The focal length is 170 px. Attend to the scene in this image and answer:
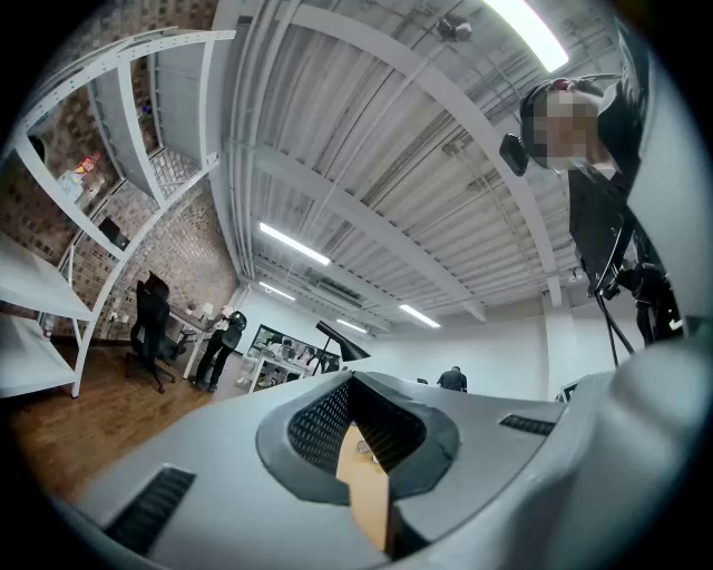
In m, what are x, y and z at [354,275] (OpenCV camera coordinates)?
(-0.045, -0.226, 3.899)

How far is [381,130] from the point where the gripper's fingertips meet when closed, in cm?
200.6

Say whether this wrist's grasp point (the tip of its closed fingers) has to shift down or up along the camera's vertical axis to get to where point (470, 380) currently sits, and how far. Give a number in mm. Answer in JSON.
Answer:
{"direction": "down", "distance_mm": 2027}

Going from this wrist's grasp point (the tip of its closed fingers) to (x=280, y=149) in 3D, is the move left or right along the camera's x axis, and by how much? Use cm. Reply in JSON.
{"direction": "left", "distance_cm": 99.2}

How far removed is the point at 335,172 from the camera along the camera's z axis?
187.8 centimetres

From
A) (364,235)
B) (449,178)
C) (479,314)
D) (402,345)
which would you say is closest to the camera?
(449,178)

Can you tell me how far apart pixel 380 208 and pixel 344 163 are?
0.747m

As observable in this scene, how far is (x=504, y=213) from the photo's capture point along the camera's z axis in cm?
156.2

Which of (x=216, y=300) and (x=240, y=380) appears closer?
(x=240, y=380)

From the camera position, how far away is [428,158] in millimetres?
1424

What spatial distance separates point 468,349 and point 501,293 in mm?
1510

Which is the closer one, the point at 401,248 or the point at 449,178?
the point at 449,178

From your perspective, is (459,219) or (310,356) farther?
(310,356)

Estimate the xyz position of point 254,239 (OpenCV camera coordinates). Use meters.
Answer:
(-2.573, -1.148, 3.838)

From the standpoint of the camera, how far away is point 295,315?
5.770m

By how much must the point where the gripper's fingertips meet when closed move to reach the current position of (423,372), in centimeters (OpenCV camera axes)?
(181.9, 232.5, 405.0)

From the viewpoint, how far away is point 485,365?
9.552 ft

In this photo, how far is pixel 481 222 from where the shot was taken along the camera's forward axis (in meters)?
1.797

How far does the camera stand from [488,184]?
54.44 inches

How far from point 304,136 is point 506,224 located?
2663 mm

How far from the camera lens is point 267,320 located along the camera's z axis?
17.554 ft

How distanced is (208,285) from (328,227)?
3.077 metres

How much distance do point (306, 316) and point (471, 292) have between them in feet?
16.820

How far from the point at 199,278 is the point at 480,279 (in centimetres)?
536.6

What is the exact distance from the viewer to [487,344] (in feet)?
10.126

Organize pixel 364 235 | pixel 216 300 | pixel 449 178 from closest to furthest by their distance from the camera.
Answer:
pixel 449 178 → pixel 364 235 → pixel 216 300

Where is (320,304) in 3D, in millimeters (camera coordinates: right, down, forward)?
(-1326, 700, 6079)
